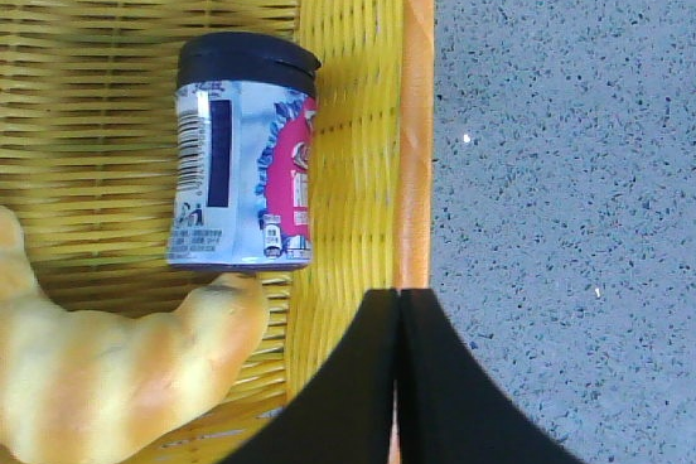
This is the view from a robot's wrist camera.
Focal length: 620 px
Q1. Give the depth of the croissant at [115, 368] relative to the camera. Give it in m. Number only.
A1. 0.196

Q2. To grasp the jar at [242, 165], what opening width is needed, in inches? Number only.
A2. 1.7

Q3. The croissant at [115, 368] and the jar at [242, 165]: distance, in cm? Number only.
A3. 7.5

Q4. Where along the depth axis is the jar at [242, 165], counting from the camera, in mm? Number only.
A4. 204

